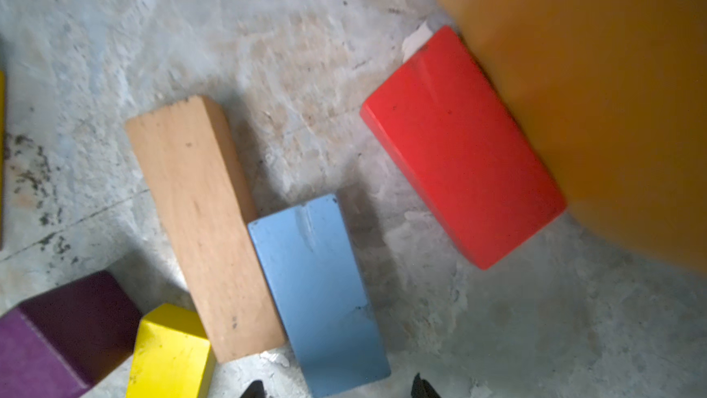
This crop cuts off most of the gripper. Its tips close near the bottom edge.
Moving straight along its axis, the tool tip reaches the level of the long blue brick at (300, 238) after 10 millimeters.
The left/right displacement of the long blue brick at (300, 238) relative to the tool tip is 10 millimeters to the left.
